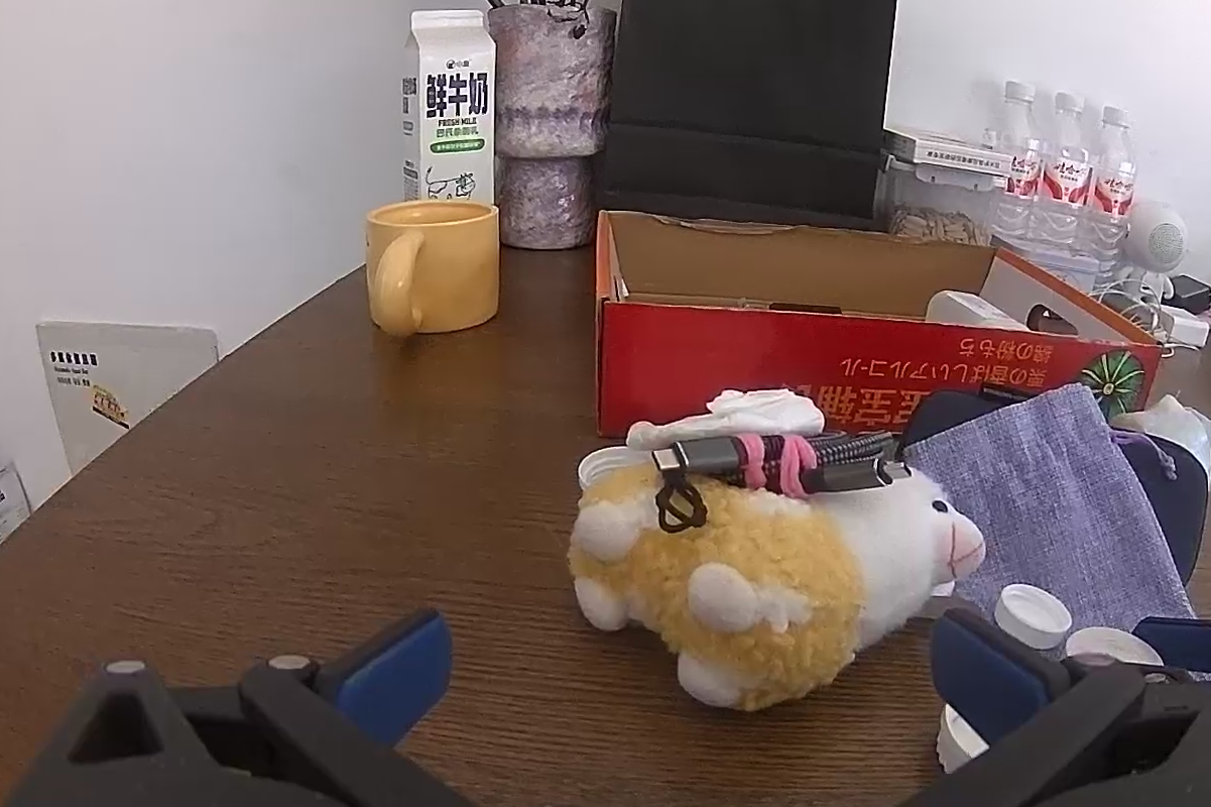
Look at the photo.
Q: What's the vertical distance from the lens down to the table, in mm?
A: 179 mm
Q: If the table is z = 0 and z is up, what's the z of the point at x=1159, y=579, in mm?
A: 23 mm
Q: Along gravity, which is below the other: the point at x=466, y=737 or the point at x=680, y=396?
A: the point at x=466, y=737
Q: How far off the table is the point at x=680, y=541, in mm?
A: 50 mm
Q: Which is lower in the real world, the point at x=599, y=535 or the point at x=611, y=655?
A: the point at x=611, y=655
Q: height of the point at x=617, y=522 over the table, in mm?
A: 48 mm
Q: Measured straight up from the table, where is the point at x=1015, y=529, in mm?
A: 27 mm
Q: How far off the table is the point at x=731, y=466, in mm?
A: 61 mm
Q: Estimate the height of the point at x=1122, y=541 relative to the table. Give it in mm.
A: 31 mm
